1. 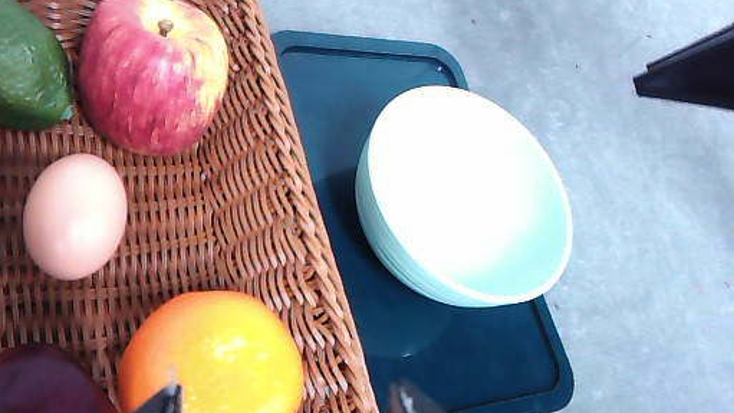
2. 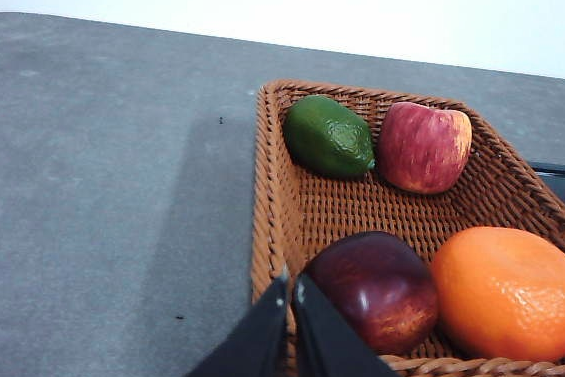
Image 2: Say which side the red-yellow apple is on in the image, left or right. right
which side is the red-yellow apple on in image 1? left
